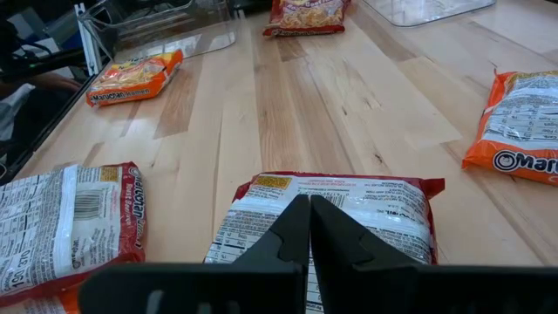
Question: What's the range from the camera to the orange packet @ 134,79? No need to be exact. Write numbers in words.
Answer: Forty-four centimetres.

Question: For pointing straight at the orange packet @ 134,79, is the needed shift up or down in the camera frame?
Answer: Up.

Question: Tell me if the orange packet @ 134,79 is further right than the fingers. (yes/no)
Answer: No.

